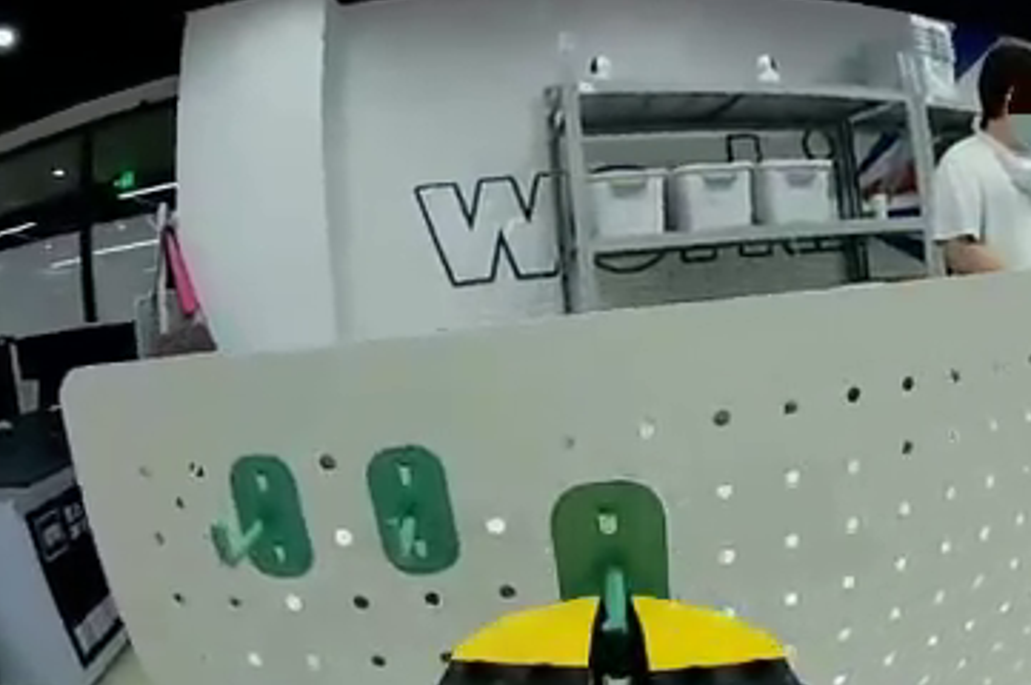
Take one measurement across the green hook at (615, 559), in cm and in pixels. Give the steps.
True size: about 2.4 cm
Edges: (554, 563), (666, 556)
Apparent size = sqrt((666 - 554)^2 + (563 - 556)^2) = 112 px
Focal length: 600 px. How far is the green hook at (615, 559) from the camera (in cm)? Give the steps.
Distance from the camera = focal length * true size / apparent size = 600 * 2.4 / 112 = 12.9 cm
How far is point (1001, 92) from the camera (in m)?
1.21
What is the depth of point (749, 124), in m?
2.64
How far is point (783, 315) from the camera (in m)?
0.20
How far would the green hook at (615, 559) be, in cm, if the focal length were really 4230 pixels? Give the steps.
Distance from the camera = focal length * true size / apparent size = 4230 * 2.4 / 112 = 90.6 cm
